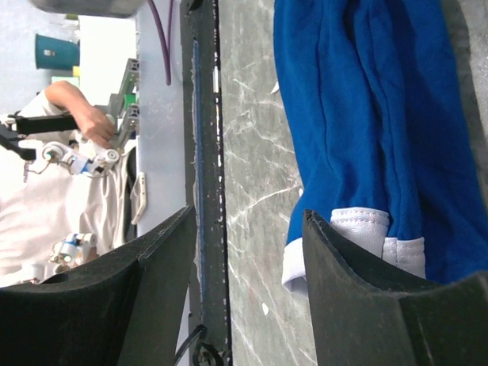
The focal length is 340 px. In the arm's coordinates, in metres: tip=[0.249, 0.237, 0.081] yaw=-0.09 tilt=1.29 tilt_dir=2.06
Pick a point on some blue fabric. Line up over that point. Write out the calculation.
Blue fabric: pixel (364, 56)
Spot straight below the gripper: (368, 213)
Offset right in the picture ≈ 0.026 m
Offset up in the picture ≈ 0.071 m
Picture right, in the arm's axes = (cos(yaw), sin(yaw)) = (cos(-0.09), sin(-0.09)) = (0.996, -0.090)
Picture up, in the arm's axes = (-sin(yaw), cos(yaw)) = (0.090, 0.996)
Move = offset right × picture right + offset up × picture up = 0.026 × (0.996, -0.090) + 0.071 × (0.090, 0.996) = (0.032, 0.068) m
Goal = tip + move = (0.249, 0.237) + (0.032, 0.068) = (0.281, 0.305) m
Distance to move = √(0.032² + 0.068²) = 0.075 m
Lined up before the move (within 0.02 m)? 0.075 ≥ 0.02, so no
